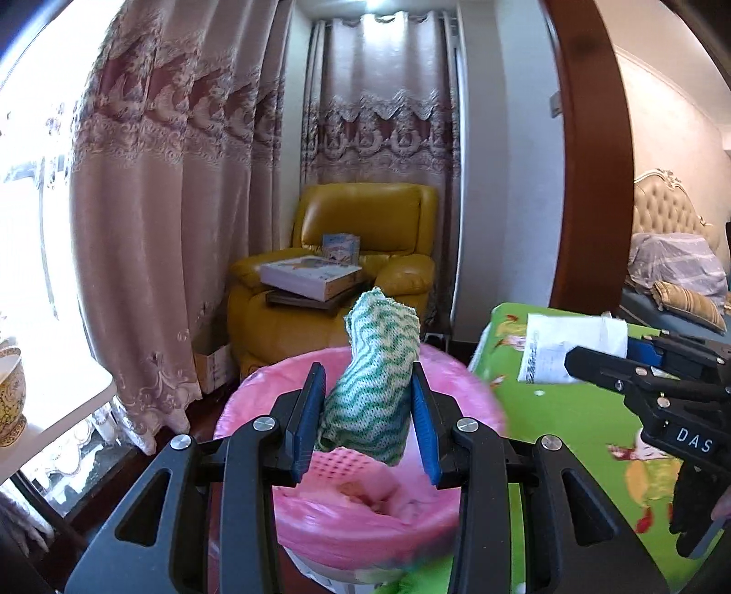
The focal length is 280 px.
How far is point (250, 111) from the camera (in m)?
1.097
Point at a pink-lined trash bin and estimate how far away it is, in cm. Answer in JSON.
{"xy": [359, 520], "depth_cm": 12.5}
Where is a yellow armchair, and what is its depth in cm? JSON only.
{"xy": [392, 217], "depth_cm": 149.2}
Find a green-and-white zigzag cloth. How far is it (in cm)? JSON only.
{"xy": [366, 411], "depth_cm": 9.8}
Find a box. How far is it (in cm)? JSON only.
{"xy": [313, 277], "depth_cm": 101.0}
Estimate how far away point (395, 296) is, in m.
1.037
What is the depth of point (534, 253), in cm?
97.4
